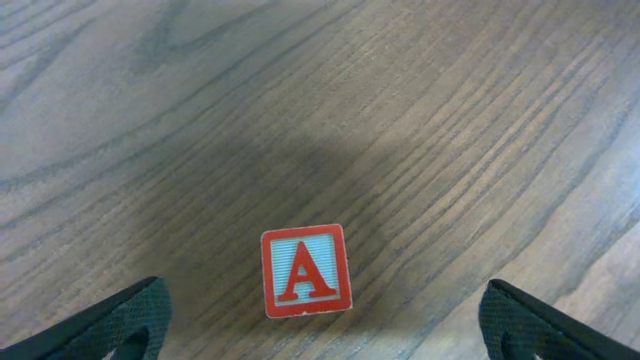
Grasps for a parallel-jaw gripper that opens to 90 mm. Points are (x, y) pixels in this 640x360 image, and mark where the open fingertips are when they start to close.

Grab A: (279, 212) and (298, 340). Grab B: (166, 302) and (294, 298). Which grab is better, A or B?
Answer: A

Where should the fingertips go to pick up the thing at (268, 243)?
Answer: [[244, 274], [369, 267]]

